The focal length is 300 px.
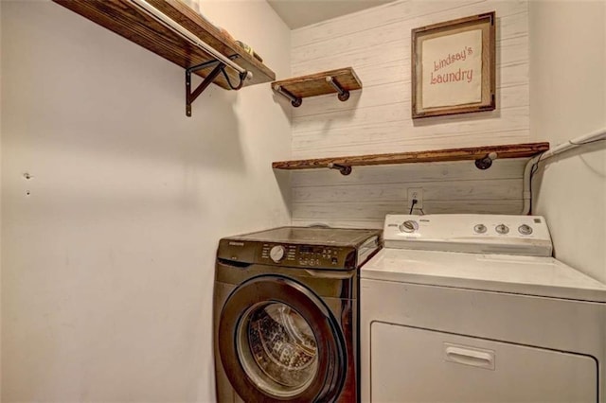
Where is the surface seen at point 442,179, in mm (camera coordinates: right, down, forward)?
(835, -133, 1774)

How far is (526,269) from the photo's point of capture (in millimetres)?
1094

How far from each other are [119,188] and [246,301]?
26.5 inches

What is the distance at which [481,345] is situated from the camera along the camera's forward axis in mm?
960

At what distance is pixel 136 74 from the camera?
1.02m

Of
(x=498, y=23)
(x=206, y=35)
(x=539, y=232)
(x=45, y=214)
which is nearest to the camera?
(x=45, y=214)

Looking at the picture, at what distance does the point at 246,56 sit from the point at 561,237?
145 cm

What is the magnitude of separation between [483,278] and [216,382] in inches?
48.3

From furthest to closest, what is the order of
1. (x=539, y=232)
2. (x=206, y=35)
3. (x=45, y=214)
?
(x=539, y=232) > (x=206, y=35) > (x=45, y=214)

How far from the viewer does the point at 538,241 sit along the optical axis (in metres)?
1.30

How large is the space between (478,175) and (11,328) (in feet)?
6.63

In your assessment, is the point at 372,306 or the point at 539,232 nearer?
the point at 372,306

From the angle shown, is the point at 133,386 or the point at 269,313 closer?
the point at 133,386

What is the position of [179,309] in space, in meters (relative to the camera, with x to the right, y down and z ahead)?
(-0.50, 0.43, 1.19)

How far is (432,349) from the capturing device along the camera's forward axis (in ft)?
3.35

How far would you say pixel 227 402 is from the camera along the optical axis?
1.35 m

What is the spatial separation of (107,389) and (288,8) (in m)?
2.14

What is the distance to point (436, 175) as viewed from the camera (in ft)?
5.86

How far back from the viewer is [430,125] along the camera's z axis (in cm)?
181

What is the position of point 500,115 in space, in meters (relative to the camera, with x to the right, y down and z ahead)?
(1.10, -0.48, 1.66)

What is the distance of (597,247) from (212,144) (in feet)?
4.80

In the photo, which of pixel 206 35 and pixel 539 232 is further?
pixel 539 232

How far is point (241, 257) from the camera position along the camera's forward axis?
1.33 metres
